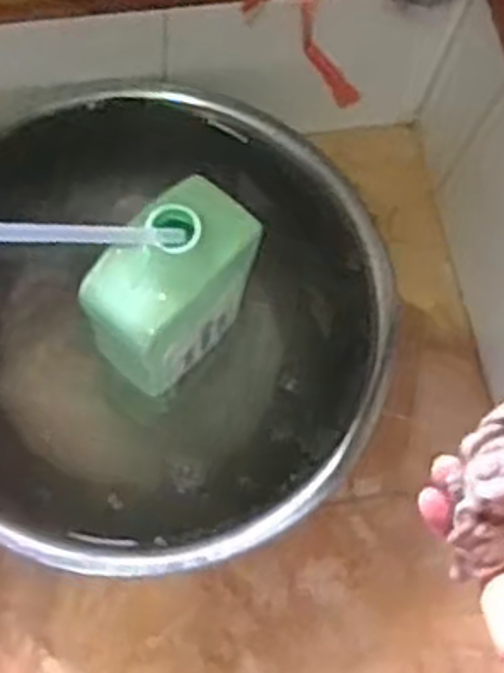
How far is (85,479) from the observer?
66.0cm

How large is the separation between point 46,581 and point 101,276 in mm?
245

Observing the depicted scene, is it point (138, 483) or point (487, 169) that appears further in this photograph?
point (487, 169)

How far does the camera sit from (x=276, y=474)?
2.175 feet

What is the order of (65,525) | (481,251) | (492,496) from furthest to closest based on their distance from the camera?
(481,251) → (65,525) → (492,496)

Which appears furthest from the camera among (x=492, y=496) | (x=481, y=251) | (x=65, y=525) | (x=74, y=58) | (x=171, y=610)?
(x=74, y=58)

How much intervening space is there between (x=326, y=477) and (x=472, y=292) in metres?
0.230

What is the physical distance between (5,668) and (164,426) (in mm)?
189

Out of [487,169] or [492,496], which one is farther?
[487,169]

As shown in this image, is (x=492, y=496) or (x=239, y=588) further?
(x=239, y=588)

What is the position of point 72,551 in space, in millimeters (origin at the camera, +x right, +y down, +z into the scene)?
(-107, 128, 625)

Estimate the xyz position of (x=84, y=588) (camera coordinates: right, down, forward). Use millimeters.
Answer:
(-113, 168, 702)

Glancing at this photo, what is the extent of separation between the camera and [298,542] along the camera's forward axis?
0.729m

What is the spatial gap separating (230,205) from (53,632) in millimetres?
314

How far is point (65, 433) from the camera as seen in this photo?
0.683 metres

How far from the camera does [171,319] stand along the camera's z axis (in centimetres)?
58.1

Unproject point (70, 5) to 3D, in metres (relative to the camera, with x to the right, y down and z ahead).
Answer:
(-0.120, -0.218, 0.671)

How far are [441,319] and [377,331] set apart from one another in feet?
0.421

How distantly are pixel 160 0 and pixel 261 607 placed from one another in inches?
16.51

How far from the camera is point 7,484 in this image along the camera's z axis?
64.6 centimetres

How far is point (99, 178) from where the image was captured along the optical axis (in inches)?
34.43

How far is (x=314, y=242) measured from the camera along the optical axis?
28.57 inches

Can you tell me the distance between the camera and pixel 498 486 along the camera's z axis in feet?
1.505
